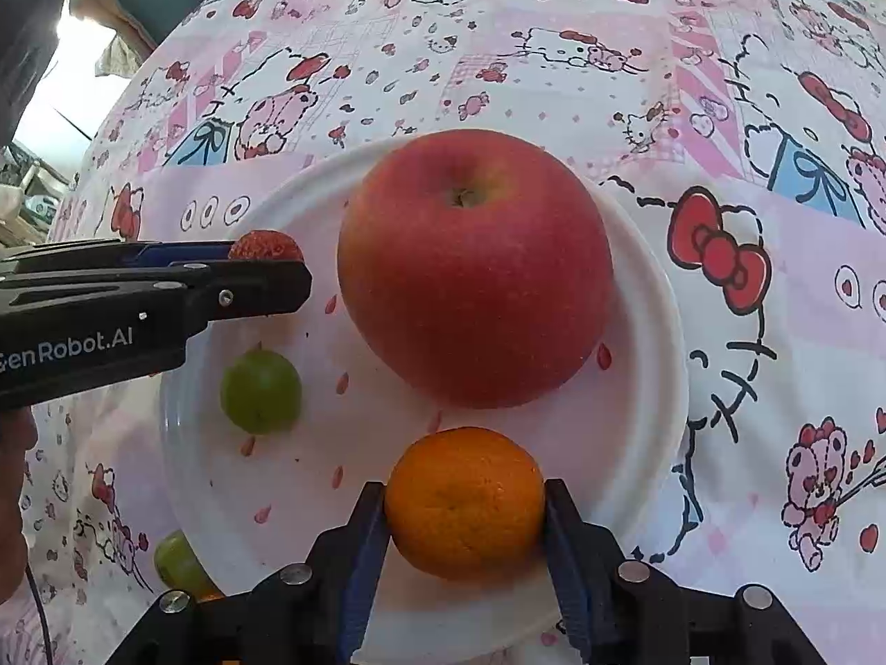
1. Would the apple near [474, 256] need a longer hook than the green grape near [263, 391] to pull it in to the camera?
no
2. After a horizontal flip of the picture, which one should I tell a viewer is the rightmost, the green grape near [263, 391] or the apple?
the green grape
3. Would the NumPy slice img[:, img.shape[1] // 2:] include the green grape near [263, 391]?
no
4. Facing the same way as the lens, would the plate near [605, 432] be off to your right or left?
right
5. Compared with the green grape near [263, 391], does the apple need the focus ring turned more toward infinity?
no
